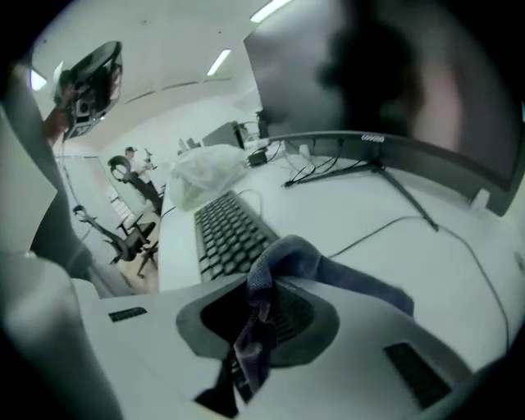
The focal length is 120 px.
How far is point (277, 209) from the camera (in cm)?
26.4
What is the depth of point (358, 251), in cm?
14.5
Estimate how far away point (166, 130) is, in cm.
265.6
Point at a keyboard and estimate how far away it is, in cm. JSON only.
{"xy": [232, 235], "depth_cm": 21.1}
